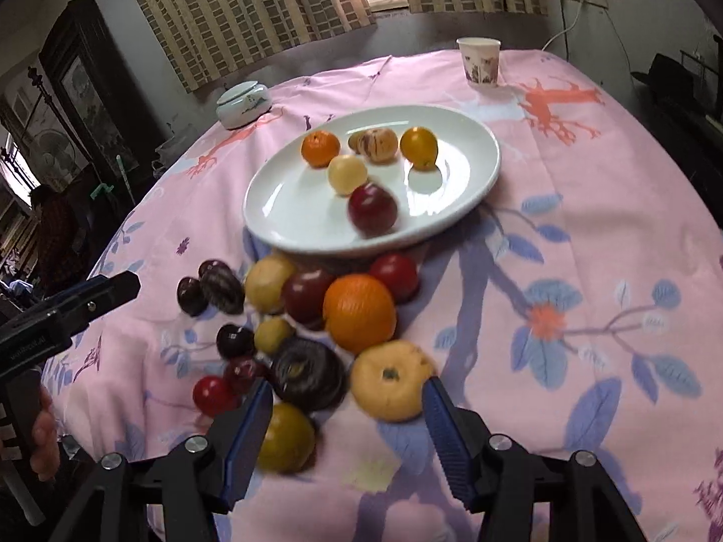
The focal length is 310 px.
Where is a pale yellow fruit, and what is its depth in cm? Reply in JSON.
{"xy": [387, 377], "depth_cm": 15.3}
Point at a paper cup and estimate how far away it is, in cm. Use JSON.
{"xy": [476, 69], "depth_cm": 34.7}
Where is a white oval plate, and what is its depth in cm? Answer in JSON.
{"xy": [293, 209], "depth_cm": 29.6}
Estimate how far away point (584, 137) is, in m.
0.240
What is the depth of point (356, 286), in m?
0.172
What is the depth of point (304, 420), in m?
0.158
